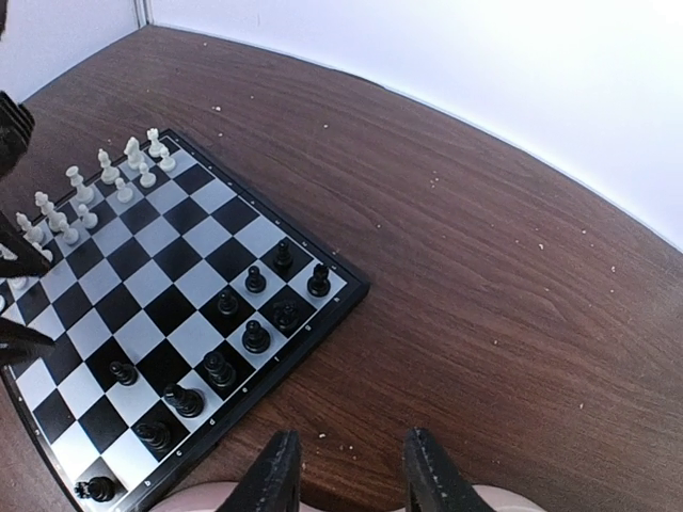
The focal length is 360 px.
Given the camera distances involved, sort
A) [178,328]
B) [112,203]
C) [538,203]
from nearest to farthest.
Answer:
[178,328], [112,203], [538,203]

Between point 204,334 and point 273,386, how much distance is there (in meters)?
0.062

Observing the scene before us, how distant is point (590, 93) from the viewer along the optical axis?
1.204ft

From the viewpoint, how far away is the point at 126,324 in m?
0.232

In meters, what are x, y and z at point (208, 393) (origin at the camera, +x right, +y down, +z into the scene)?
(-0.092, 0.093, 0.217)

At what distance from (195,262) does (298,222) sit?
0.101 metres

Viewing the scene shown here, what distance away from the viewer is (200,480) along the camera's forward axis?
19.7 cm

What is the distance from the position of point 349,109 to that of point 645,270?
17.57 inches

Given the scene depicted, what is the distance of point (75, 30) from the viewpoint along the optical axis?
0.459 metres

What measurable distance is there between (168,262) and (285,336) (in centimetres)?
11.3

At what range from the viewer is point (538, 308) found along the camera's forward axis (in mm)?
310

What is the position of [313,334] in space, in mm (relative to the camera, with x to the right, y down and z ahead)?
(-24, 57, 253)

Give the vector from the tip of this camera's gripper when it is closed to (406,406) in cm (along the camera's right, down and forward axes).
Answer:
(4.2, 5.8, 15.5)

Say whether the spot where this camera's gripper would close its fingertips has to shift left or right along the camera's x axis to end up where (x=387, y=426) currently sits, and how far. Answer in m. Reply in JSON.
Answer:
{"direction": "right", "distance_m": 0.028}

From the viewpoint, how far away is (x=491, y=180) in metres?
0.400

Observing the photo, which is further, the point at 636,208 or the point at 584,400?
the point at 636,208

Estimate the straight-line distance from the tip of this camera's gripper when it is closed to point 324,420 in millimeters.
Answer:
157

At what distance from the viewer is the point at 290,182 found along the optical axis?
1.153ft

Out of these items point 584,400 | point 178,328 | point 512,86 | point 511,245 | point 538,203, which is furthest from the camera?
point 512,86

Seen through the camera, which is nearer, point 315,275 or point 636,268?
point 315,275

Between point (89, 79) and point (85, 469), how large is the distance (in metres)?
0.556

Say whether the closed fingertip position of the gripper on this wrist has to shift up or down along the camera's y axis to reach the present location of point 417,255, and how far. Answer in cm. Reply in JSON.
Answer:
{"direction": "up", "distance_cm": 5.3}

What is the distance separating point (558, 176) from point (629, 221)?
0.435 ft

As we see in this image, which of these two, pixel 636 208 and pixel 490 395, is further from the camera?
pixel 636 208

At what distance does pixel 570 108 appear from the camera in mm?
396

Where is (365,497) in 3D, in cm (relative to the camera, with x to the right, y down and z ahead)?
(1.3, 16.5, 20.8)

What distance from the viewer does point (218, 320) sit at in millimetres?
247
